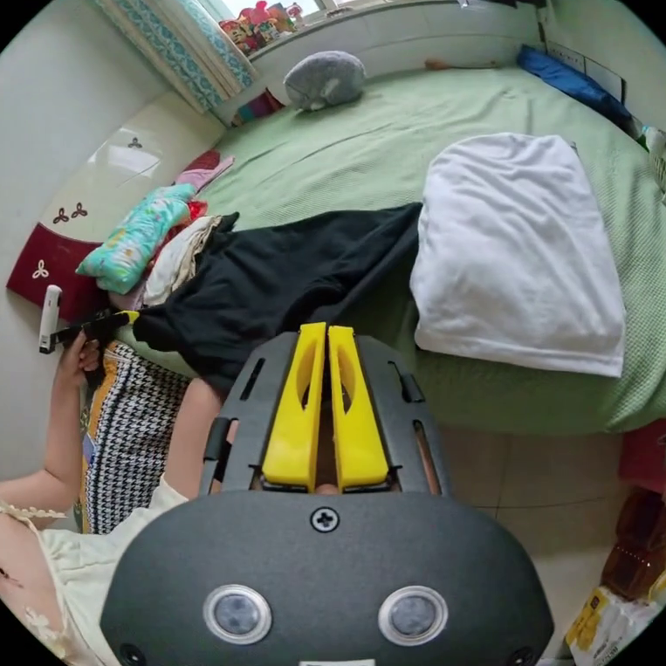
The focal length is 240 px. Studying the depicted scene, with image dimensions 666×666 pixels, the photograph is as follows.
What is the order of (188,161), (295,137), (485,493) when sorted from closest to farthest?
(485,493)
(295,137)
(188,161)

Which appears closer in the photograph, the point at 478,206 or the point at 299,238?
the point at 478,206

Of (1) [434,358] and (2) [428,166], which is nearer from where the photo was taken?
(1) [434,358]

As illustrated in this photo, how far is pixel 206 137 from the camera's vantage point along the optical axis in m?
1.162

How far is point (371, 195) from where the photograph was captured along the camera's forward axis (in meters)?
0.455

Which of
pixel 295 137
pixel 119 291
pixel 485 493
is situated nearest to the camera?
pixel 485 493

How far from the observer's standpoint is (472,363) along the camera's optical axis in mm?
273

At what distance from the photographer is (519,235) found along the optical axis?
0.219 meters

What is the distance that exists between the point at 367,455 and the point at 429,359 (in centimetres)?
26.0

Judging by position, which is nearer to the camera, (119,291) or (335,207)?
(335,207)

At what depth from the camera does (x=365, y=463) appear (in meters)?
0.062

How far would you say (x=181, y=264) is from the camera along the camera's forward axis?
54.5 centimetres

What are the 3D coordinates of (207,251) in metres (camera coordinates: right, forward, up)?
(-0.335, 0.576, 0.216)

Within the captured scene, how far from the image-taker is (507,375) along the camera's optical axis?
0.837 feet

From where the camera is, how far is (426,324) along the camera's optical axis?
256mm

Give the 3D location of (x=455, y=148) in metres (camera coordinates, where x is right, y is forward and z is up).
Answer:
(0.202, 0.304, 0.305)

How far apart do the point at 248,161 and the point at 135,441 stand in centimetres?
120.2

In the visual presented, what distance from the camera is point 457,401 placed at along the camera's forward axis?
0.939 ft

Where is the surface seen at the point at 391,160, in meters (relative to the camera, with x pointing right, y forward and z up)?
(0.137, 0.479, 0.407)

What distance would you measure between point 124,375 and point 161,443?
0.299m

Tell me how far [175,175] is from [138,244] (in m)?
0.708

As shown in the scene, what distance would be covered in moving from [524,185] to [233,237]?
2.024 ft

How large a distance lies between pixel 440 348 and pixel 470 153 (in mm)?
309
